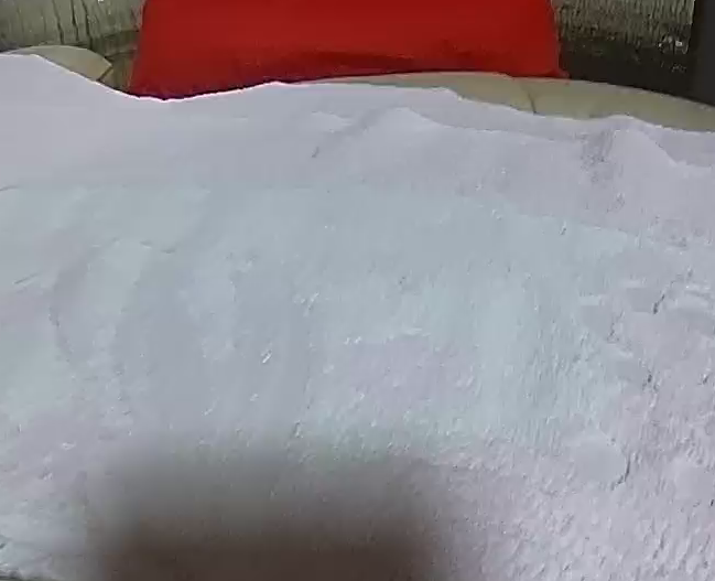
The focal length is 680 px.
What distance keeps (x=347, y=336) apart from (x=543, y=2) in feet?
1.748

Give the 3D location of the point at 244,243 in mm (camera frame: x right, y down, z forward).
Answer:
(-42, -19, 253)

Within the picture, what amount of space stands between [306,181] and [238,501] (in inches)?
7.01

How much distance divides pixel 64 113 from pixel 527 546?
1.512 feet

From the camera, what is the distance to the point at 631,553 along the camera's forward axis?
13.1cm

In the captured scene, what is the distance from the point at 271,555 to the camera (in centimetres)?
13.5

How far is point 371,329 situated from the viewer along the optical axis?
0.657ft

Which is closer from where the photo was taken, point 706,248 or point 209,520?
point 209,520

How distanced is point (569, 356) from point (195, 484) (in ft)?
0.353

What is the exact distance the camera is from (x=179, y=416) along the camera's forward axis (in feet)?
0.574

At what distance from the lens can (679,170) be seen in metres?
0.294

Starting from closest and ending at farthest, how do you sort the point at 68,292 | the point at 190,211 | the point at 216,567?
the point at 216,567 → the point at 68,292 → the point at 190,211

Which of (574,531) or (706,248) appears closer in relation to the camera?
(574,531)

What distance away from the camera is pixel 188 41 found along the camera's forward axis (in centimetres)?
61.0

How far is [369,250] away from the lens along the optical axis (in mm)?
239

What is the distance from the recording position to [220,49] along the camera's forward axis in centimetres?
60.0

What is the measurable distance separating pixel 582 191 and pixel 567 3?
1.972 ft

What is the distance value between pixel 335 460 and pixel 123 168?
25.5cm

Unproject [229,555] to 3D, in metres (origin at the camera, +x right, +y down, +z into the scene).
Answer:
(-0.028, 0.056, 0.136)

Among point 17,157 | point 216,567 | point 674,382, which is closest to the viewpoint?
point 216,567

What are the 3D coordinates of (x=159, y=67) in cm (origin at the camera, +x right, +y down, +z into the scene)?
(-18.2, -22.6, 61.5)

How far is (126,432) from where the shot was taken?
17.1 cm

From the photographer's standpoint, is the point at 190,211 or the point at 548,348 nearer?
the point at 548,348
